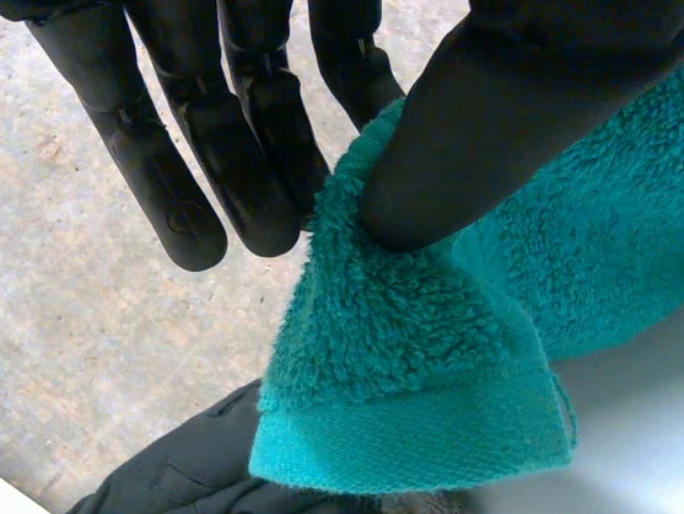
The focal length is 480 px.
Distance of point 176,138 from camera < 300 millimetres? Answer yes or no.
No
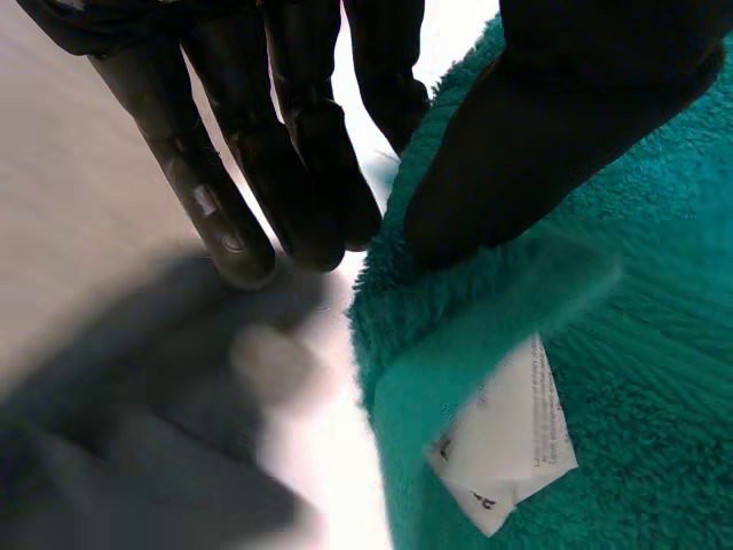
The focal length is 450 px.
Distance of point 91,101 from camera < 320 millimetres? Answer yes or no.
No
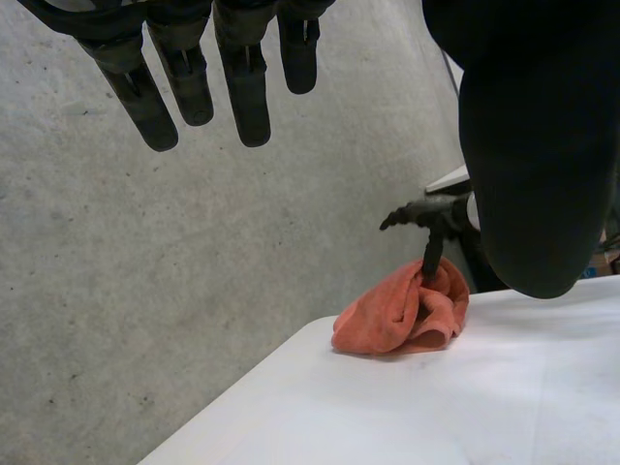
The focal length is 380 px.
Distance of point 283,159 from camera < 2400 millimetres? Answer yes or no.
Yes
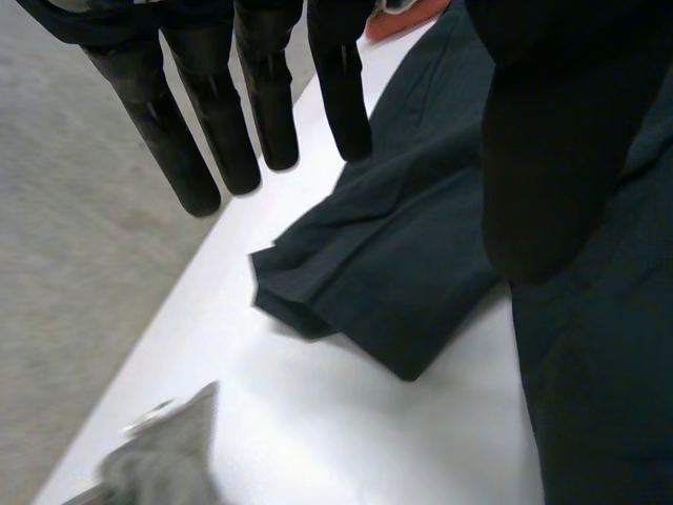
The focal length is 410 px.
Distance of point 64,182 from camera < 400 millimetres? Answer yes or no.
No
